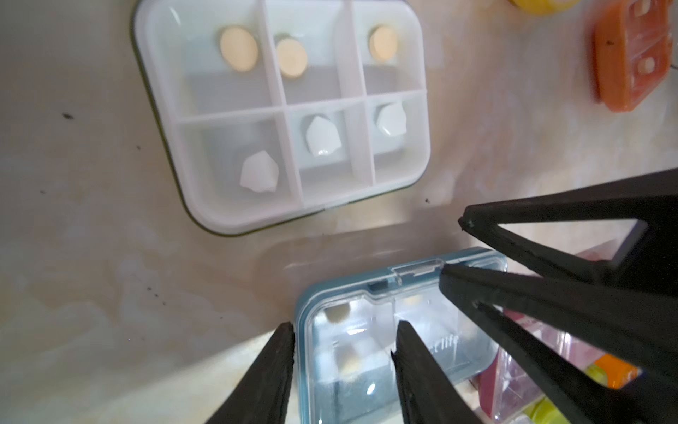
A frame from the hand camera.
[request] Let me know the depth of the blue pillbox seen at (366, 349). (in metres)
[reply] 0.110 metres, roughly.
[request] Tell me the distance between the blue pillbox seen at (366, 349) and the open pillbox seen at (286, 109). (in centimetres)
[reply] 10.2 centimetres
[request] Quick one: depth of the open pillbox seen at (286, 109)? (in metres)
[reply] I'd estimate 0.076 metres.
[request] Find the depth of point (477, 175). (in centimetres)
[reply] It's 13.6 centimetres away.
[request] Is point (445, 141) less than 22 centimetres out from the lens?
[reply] yep
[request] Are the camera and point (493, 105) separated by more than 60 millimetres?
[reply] yep
